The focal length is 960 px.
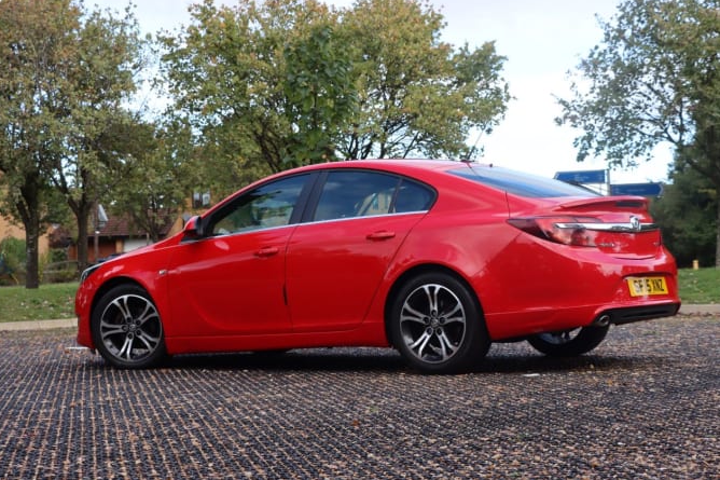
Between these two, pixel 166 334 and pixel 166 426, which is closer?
pixel 166 426

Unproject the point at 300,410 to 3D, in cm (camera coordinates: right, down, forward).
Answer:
(-34, 96, 538)

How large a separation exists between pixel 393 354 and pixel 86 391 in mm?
2952

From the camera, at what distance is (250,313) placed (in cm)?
752

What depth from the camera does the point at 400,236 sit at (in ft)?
22.4

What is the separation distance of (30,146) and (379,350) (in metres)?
20.6

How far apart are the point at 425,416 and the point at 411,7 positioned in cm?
3612

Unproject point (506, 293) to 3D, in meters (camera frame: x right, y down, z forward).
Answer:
(0.98, 0.36, 6.41)

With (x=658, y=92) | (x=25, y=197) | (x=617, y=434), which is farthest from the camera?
(x=658, y=92)

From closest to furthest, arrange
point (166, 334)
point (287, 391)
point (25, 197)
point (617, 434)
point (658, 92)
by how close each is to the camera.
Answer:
point (617, 434)
point (287, 391)
point (166, 334)
point (25, 197)
point (658, 92)

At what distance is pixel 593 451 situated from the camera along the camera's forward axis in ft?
13.1

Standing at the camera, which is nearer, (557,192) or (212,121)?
(557,192)

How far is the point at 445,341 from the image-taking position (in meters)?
6.58

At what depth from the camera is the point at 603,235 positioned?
6492 millimetres

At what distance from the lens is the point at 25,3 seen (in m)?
28.4

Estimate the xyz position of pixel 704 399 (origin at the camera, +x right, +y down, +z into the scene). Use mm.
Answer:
(1857, 860, 5181)

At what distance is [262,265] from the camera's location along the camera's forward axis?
7.47 m

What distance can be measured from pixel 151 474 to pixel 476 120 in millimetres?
35937

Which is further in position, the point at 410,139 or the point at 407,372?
the point at 410,139

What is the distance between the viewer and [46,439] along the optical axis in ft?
15.5

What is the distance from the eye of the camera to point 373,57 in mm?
36400

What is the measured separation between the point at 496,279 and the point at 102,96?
24756 millimetres

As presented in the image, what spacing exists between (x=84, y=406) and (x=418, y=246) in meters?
2.46
